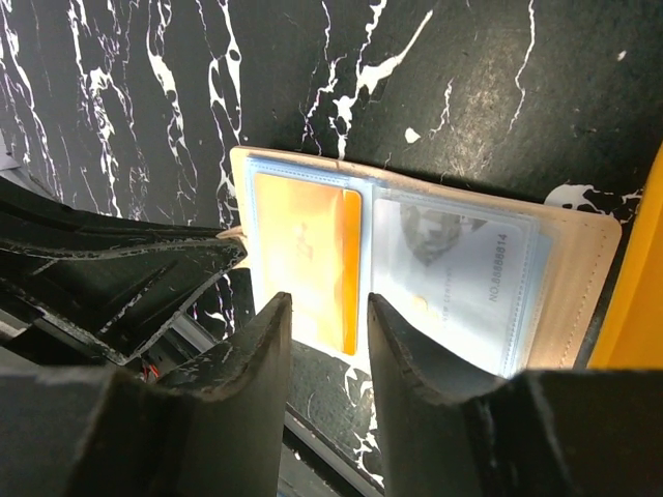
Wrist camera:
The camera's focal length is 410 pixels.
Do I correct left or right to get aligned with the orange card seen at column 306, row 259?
left
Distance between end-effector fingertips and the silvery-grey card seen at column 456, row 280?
~4.7 cm
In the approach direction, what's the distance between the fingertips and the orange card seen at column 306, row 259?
~3.8 cm
